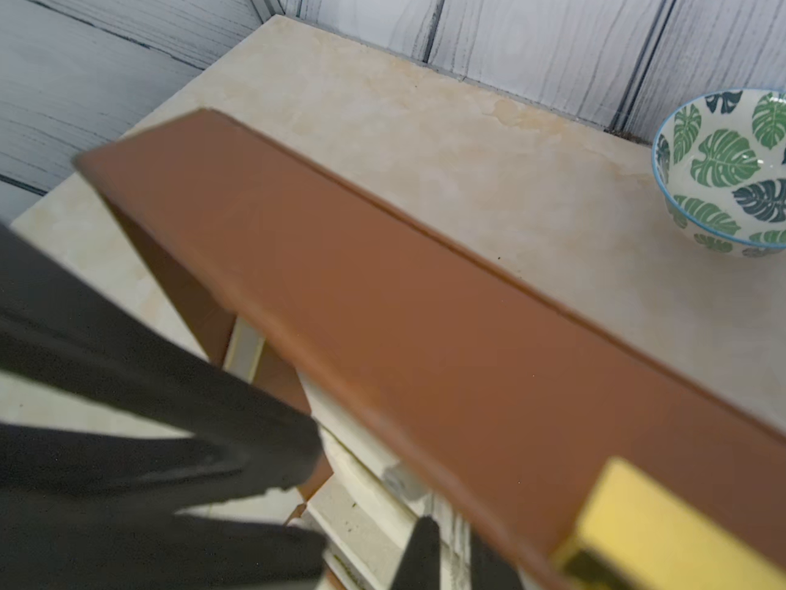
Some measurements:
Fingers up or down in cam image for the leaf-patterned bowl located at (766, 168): up
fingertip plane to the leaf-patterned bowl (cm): 22.0
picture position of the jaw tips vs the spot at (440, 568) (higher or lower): higher
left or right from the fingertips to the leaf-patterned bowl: right
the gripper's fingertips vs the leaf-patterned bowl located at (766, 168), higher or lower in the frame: lower
